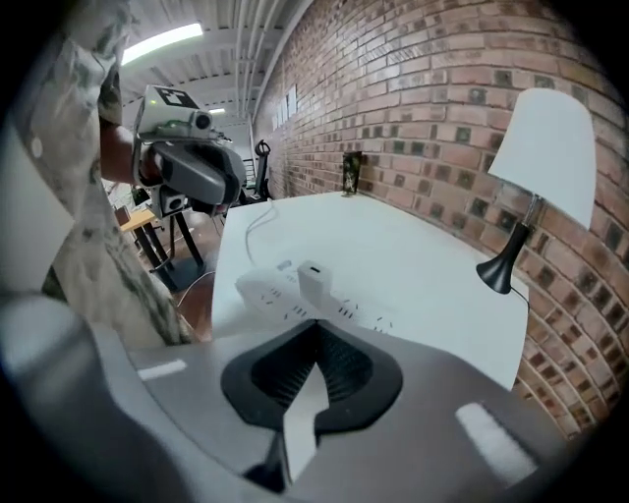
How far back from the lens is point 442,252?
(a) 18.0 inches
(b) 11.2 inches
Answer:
b
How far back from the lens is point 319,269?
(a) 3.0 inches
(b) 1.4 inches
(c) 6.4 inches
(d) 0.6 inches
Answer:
c
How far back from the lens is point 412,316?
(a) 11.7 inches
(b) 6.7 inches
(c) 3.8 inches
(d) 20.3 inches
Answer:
b
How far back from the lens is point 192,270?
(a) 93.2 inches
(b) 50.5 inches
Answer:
b
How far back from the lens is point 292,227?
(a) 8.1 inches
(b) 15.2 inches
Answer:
b
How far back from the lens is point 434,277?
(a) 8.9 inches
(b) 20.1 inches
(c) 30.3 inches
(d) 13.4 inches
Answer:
a
